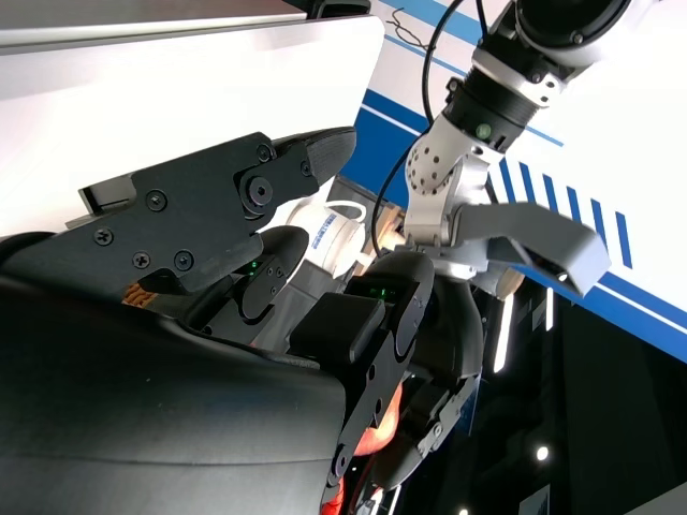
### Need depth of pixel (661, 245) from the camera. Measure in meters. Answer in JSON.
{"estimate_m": 0.983}

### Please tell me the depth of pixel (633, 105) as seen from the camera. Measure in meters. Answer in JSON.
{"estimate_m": 0.867}

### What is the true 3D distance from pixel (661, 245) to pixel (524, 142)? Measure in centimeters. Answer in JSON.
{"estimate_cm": 40.0}

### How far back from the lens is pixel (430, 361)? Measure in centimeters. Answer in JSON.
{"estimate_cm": 34.4}

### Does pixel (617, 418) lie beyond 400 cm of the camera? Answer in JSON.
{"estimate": false}

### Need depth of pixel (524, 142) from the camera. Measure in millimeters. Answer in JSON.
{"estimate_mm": 1027}

